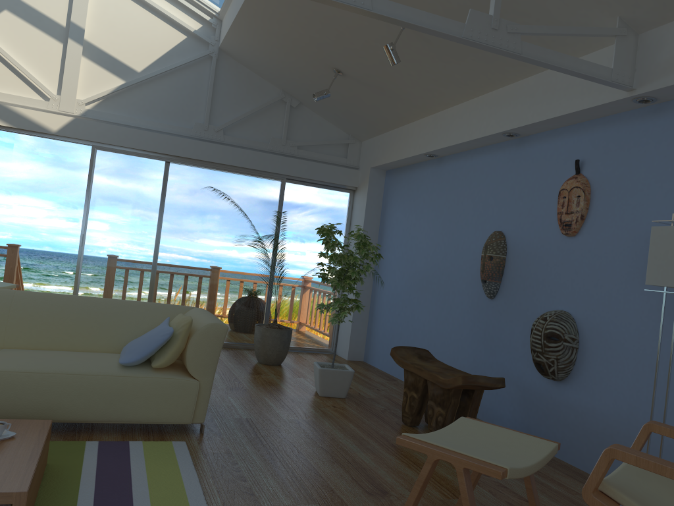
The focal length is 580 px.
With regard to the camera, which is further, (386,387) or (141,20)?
(141,20)

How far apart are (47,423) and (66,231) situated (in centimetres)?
1030

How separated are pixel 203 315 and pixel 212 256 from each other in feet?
9.30

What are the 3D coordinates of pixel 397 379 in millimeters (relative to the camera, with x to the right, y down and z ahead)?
(597, 1256, 5784)

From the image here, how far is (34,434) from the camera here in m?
2.43

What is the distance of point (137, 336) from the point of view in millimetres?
3776

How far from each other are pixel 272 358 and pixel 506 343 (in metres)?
2.35

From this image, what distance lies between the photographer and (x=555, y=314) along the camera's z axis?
12.4ft

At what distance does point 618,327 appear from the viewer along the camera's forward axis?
342 cm

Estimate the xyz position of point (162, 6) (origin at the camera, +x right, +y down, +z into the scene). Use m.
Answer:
(-1.85, -2.61, 6.19)

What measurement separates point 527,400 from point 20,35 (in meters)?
5.69

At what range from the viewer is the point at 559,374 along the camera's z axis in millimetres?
3730

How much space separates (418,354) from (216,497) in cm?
223

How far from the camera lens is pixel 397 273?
6.15m

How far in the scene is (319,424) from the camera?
12.6ft

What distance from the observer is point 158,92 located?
6.19m

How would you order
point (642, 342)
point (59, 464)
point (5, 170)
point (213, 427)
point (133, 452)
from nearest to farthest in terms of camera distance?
point (59, 464) → point (133, 452) → point (642, 342) → point (213, 427) → point (5, 170)

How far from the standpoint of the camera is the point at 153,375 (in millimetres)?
3222

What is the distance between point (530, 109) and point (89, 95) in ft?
14.3

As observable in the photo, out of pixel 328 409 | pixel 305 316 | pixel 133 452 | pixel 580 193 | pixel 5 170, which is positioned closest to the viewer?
pixel 133 452

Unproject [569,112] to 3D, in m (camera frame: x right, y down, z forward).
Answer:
(1.49, -0.90, 3.74)

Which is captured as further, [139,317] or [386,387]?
[386,387]

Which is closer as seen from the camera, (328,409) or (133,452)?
(133,452)
